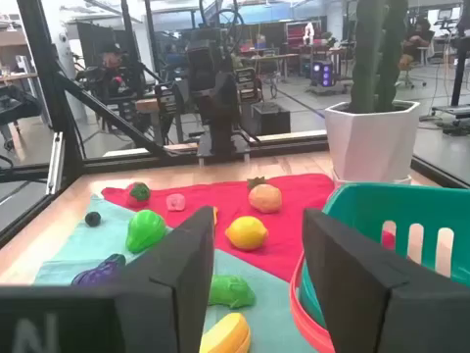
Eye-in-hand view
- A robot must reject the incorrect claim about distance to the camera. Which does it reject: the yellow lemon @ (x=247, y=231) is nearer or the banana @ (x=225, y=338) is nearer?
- the yellow lemon is nearer
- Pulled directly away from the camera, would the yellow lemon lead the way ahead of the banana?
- yes
